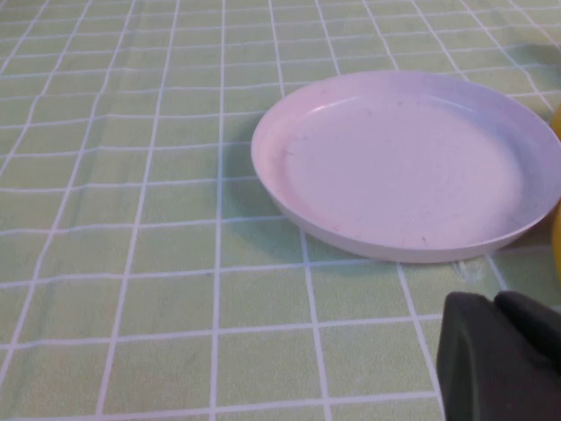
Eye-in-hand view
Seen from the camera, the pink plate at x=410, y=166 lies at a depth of 35.2 centimeters.
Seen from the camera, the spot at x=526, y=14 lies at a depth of 53.2 centimeters.
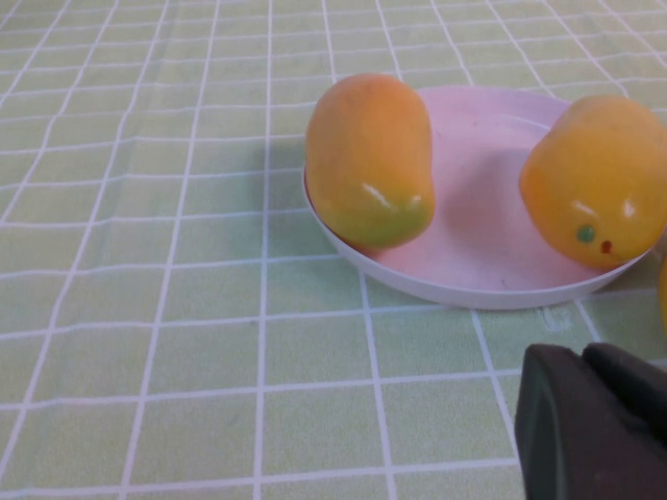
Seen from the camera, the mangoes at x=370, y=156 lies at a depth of 28.4 centimeters.
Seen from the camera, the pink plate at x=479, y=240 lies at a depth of 32.4 centimeters.
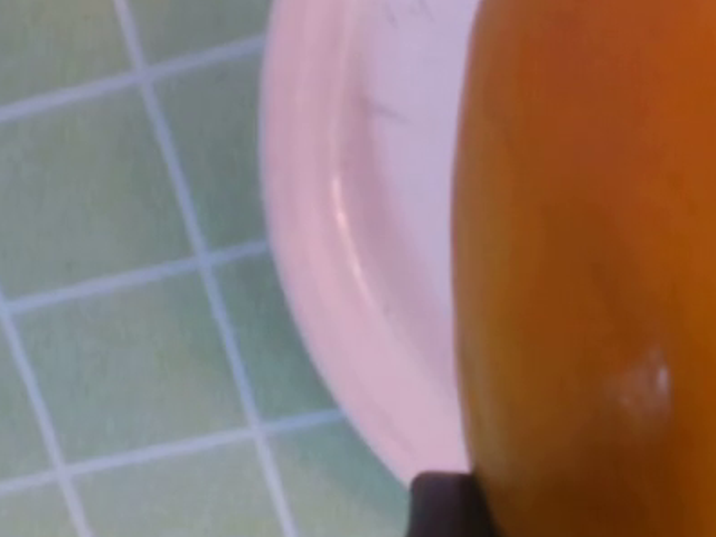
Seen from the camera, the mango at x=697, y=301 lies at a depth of 8.1 centimeters.
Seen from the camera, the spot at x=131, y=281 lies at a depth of 24.6 centimeters.
